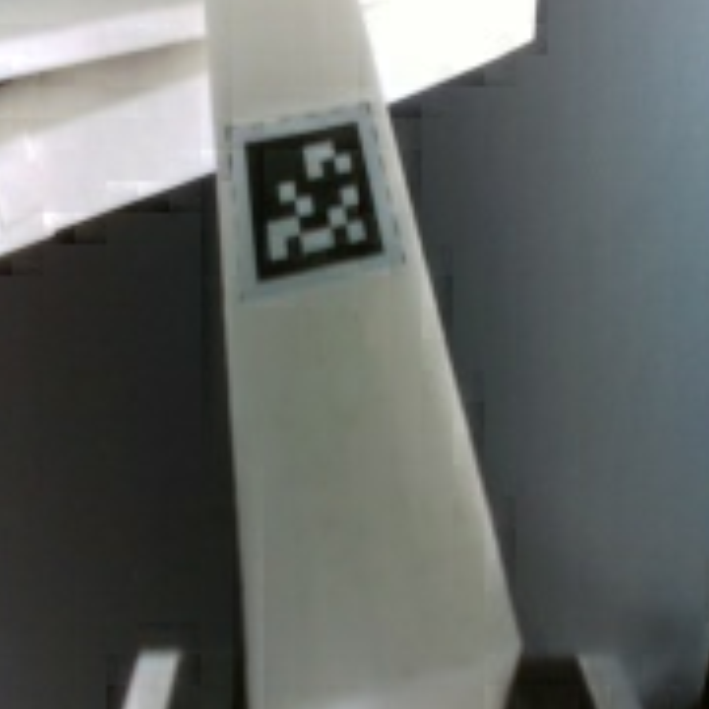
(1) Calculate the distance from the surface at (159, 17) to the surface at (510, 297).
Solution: 0.18 meters
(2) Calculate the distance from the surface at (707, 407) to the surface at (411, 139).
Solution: 0.22 meters
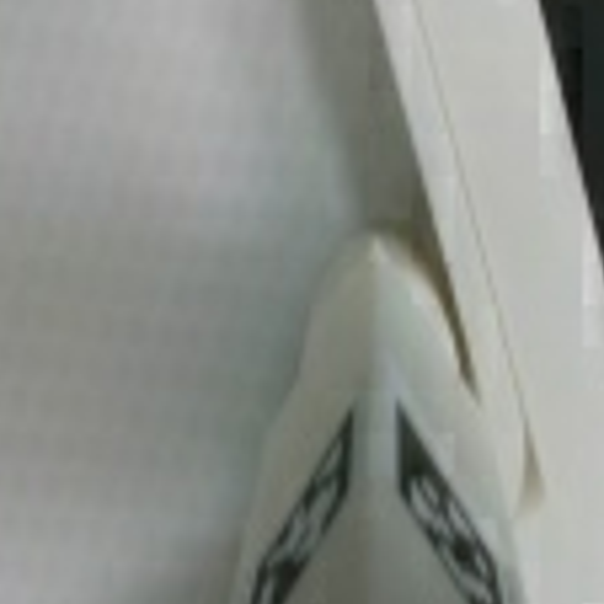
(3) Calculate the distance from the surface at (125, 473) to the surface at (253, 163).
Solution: 0.05 meters
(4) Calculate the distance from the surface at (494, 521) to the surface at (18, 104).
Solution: 0.13 meters
